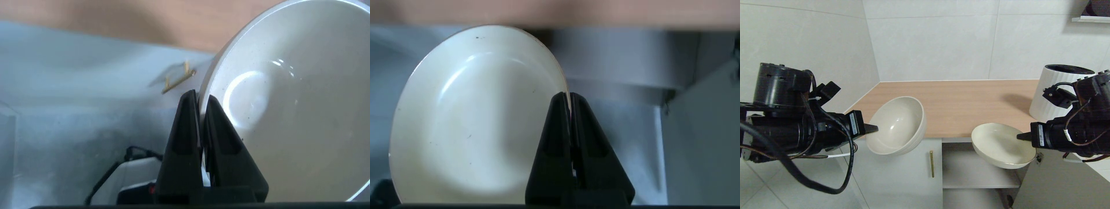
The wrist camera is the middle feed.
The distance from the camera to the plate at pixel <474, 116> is 17.7 cm.
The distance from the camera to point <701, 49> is 46.2 cm.
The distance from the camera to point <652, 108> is 79.6 cm.
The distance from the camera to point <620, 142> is 88.6 cm.
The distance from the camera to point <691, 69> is 49.0 cm.
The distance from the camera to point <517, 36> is 15.2 cm.
